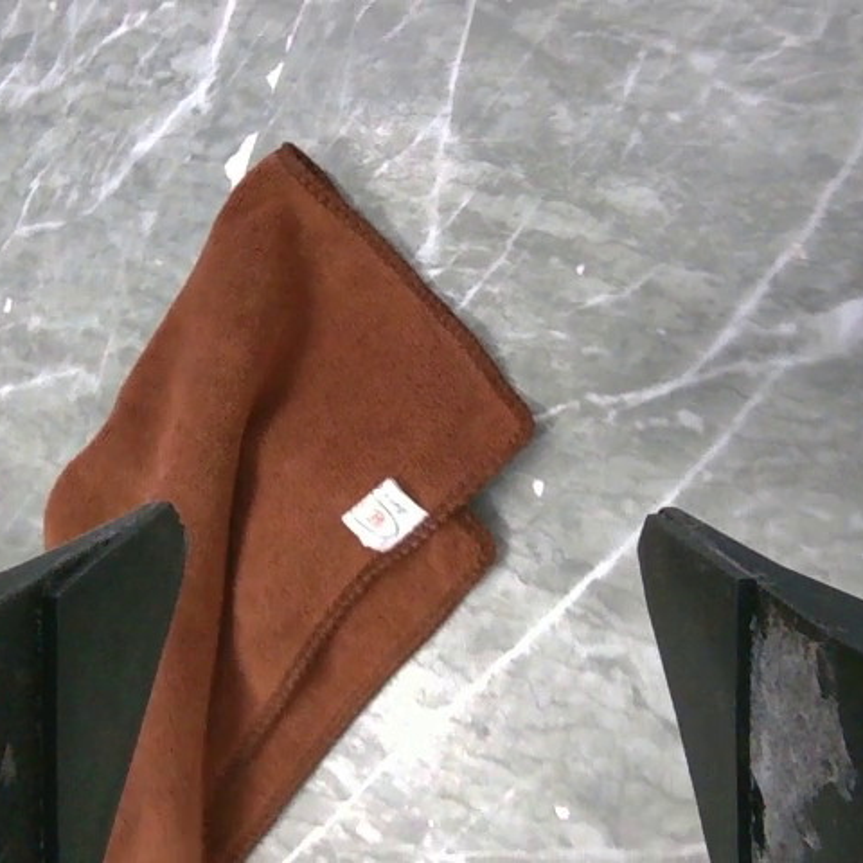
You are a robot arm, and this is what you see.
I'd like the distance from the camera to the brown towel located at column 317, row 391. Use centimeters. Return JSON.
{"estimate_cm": 28.5}
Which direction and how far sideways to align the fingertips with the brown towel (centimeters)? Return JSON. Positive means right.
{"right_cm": -4.0}
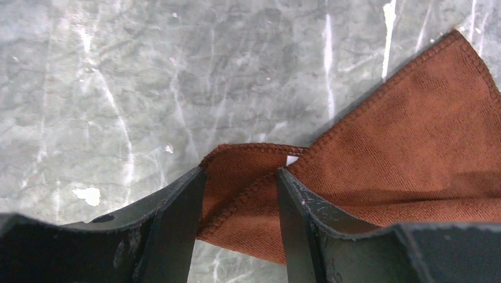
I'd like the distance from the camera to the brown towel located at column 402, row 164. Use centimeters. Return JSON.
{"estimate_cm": 17.2}
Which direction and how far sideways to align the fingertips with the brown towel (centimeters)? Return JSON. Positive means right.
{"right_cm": 11.0}
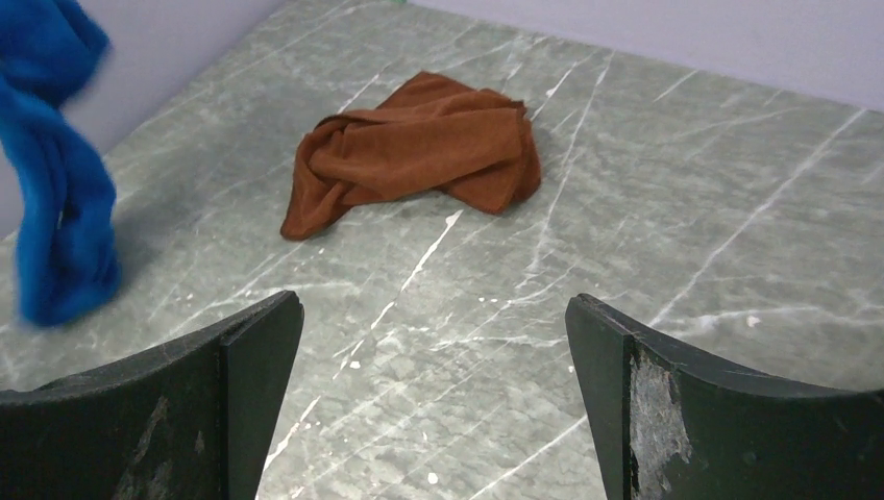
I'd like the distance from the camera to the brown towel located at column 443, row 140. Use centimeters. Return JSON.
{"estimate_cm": 43.7}
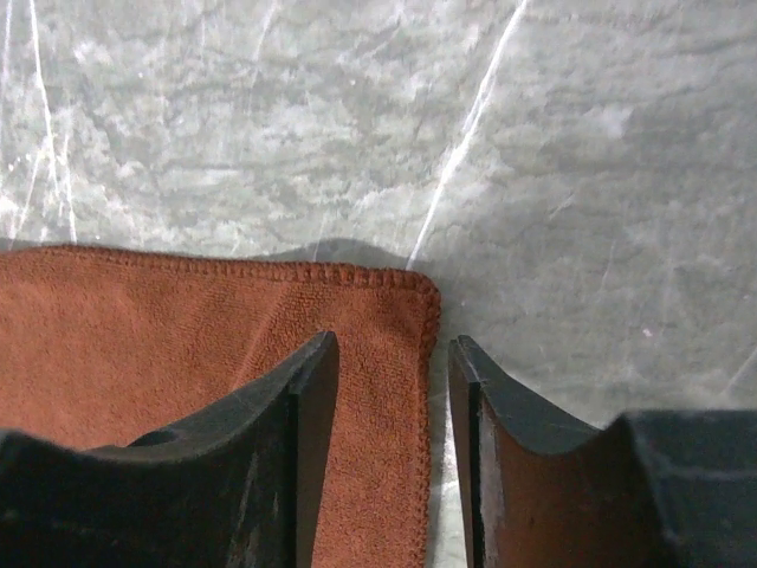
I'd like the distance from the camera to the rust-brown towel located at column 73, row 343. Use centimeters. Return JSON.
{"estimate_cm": 22.3}
